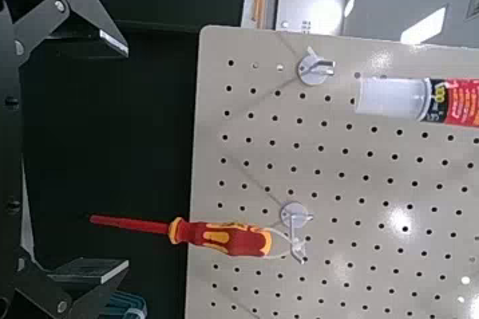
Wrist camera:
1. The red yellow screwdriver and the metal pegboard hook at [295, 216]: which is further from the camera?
the metal pegboard hook
